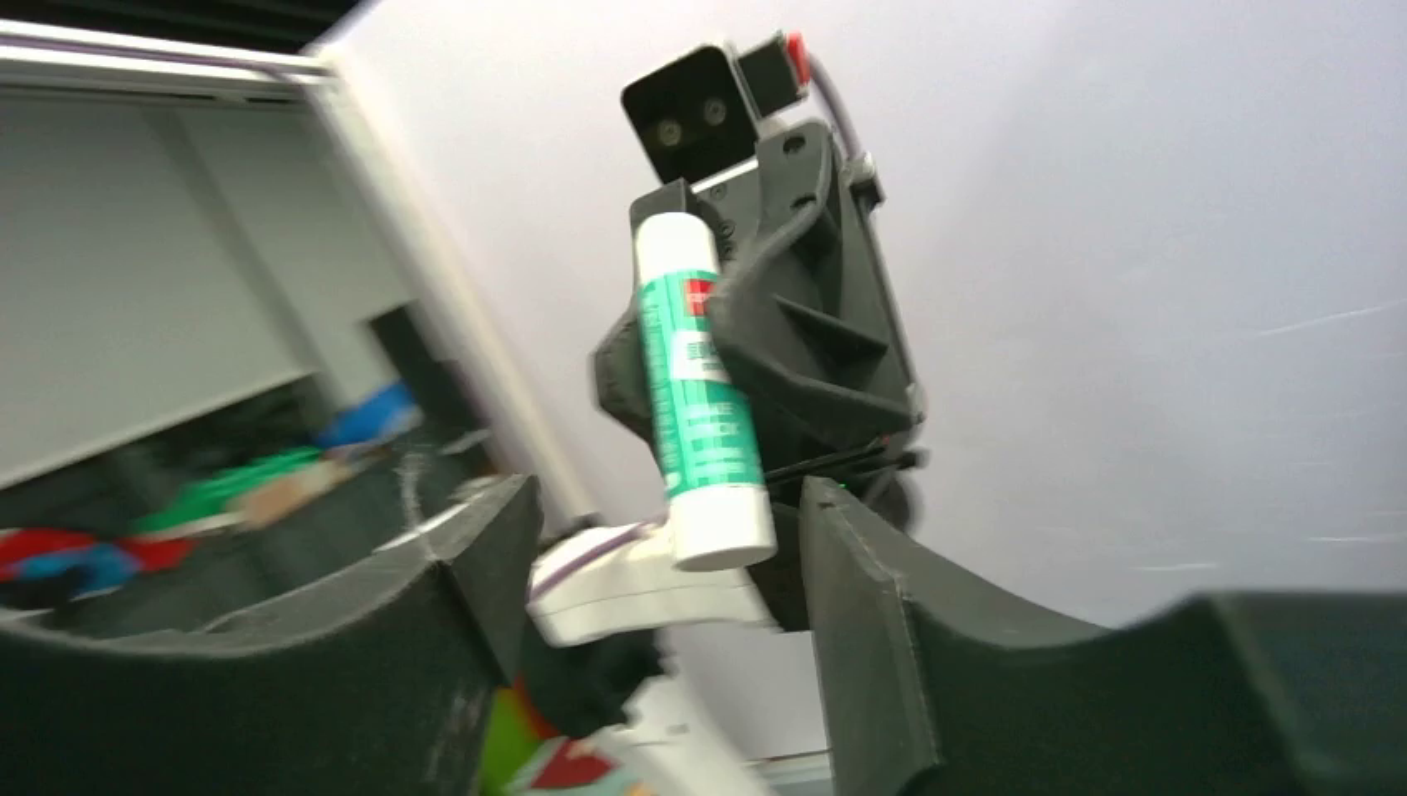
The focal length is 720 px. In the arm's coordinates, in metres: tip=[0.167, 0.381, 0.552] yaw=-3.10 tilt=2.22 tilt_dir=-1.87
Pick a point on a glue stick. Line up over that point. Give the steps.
Glue stick: at (705, 438)
Spot straight below the gripper: (666, 490)
Offset right in the image ≈ 0.013 m
Offset up in the image ≈ -0.011 m, ignoring height (the point only appears above the landing spot because of the viewpoint)
Image right, in the arm's axes = (cos(yaw), sin(yaw)) = (cos(-3.10), sin(-3.10)) = (-0.999, -0.042)
Image up, in the arm's axes = (-sin(yaw), cos(yaw)) = (0.042, -0.999)
Move = offset right × image right + offset up × image up = 0.013 × (-0.999, -0.042) + (-0.011) × (0.042, -0.999) = (-0.013, 0.010) m
Goal = tip + move = (0.167, 0.381) + (-0.013, 0.010) = (0.154, 0.391) m
Length of the move = √((-0.013)² + 0.010²) = 0.016 m
Lined up to begin with (within 0.02 m)? 0.016 < 0.02, so yes
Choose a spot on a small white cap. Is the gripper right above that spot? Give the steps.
Small white cap: at (720, 514)
Spot straight below the gripper: (666, 490)
Offset right in the image ≈ 0.009 m
Offset up in the image ≈ -0.017 m
Image right, in the arm's axes = (cos(yaw), sin(yaw)) = (cos(-3.10), sin(-3.10)) = (-0.999, -0.042)
Image up, in the arm's axes = (-sin(yaw), cos(yaw)) = (0.042, -0.999)
Move = offset right × image right + offset up × image up = 0.009 × (-0.999, -0.042) + (-0.017) × (0.042, -0.999) = (-0.010, 0.017) m
Goal = tip + move = (0.167, 0.381) + (-0.010, 0.017) = (0.157, 0.398) m
Length of the move = √((-0.010)² + 0.017²) = 0.01972 m
Lined up (within 0.02 m)? 0.01972 < 0.02, so yes
